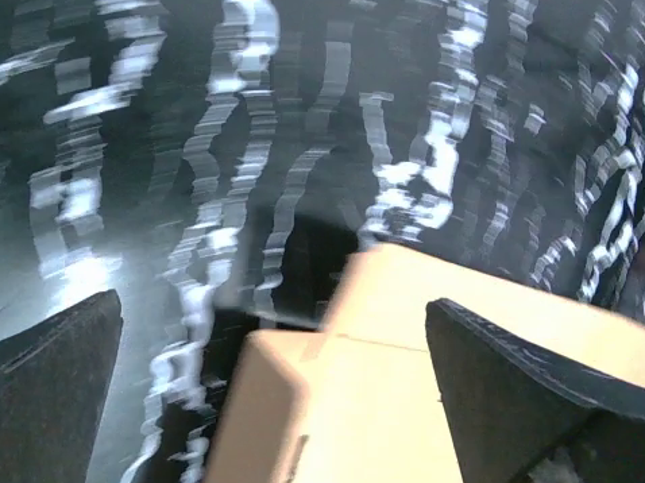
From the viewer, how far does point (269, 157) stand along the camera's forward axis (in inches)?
9.76

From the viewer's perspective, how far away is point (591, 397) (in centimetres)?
7.8

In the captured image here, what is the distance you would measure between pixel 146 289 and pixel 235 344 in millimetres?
56

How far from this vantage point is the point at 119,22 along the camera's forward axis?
199 mm

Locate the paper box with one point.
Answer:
[389, 420]

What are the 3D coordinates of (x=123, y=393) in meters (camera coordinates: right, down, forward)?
(-0.091, 0.069, 0.233)

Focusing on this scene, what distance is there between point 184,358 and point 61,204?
0.301 feet

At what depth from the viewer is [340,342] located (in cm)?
29.6

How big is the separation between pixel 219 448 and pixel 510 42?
11.13 inches

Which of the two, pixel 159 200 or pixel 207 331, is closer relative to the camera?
pixel 159 200

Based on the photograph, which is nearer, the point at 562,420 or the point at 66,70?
the point at 562,420

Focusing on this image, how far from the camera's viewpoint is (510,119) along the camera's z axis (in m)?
0.334

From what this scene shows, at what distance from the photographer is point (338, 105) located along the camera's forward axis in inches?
10.34

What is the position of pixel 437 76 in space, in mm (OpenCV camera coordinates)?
(63, -91, 294)

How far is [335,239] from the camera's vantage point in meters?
0.280

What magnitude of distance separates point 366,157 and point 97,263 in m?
0.144

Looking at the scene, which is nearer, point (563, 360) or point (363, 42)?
point (563, 360)

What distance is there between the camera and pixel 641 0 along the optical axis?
38.0 centimetres
